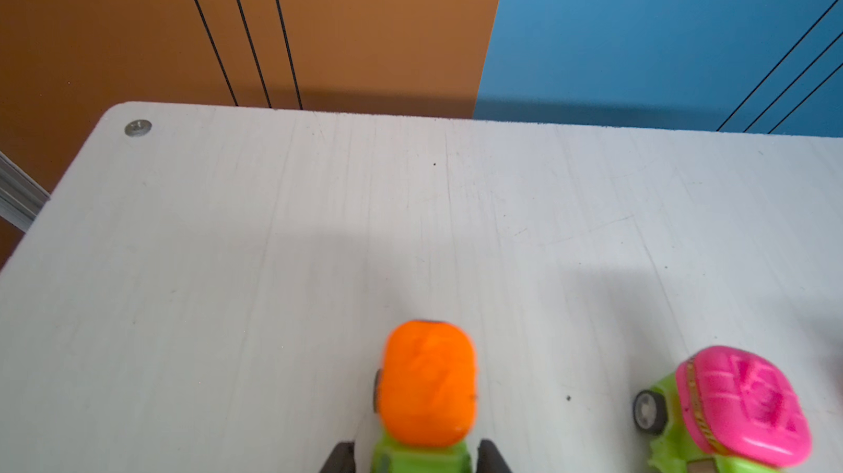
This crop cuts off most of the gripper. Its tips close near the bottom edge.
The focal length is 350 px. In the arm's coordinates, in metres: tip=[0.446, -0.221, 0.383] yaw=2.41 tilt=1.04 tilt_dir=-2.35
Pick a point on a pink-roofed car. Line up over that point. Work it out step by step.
Pink-roofed car: pixel (742, 415)
Spot straight below the gripper: (406, 468)
Error right in the picture ≈ 0.085 m
Error up in the picture ≈ 0.008 m
Picture right, in the arm's axes = (cos(yaw), sin(yaw)) = (cos(2.41), sin(2.41)) = (-0.744, 0.668)
Picture up, in the arm's axes = (-sin(yaw), cos(yaw)) = (-0.668, -0.744)
Move = error right × picture right + error up × picture up = 0.085 × (-0.744, 0.668) + 0.008 × (-0.668, -0.744) = (-0.069, 0.051) m
New position = tip + move = (0.446, -0.221) + (-0.069, 0.051) = (0.377, -0.170) m
Distance to move = √((-0.069)² + 0.051²) = 0.086 m
Already lined up (within 0.02 m)? 0.086 ≥ 0.02, so no
